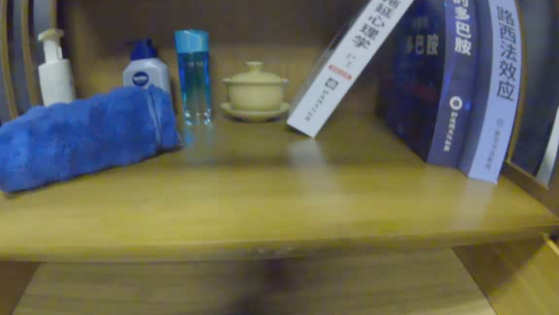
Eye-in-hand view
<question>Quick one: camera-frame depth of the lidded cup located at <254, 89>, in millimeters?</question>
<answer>375 millimeters</answer>
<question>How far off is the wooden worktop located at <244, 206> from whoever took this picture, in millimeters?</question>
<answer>188 millimeters</answer>
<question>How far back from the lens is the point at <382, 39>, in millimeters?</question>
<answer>292 millimeters</answer>
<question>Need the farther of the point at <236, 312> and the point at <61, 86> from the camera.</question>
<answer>The point at <61, 86></answer>
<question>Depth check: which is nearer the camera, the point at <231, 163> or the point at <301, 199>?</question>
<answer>The point at <301, 199></answer>
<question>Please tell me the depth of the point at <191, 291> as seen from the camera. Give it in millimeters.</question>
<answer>256 millimeters</answer>
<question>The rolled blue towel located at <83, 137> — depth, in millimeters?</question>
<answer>217 millimeters</answer>
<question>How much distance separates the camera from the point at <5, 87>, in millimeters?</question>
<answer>252 millimeters</answer>
